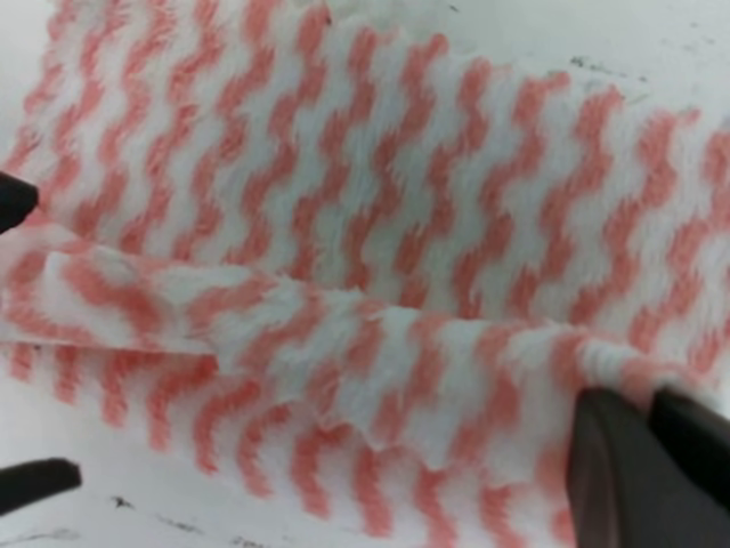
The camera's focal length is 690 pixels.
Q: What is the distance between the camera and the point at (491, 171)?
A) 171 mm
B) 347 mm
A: A)
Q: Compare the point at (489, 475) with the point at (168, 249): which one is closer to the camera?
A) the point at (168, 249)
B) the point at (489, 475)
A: B)
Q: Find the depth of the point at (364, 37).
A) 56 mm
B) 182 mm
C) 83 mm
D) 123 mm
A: B)
